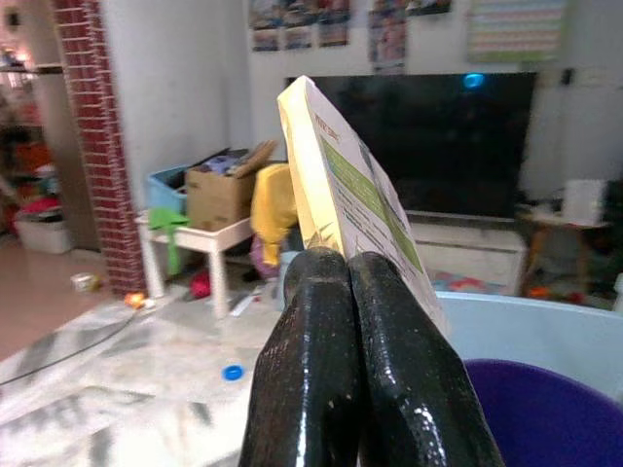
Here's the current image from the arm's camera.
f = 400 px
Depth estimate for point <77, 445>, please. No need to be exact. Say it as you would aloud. one hundred ten centimetres
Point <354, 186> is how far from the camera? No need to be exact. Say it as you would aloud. fourteen centimetres
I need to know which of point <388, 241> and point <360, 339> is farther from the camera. point <388, 241>
